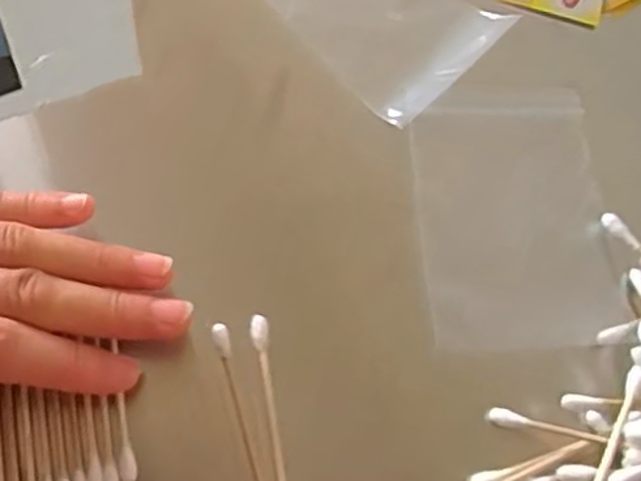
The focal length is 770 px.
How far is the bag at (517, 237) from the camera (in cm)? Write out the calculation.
Edges: (517, 90), (517, 352)
Real size ≈ 9.5 cm
Size in the image = 352 - 90 = 262 px
Depth = focal length * real size / size in the image = 770 * 9.5 / 262 = 27.9 cm
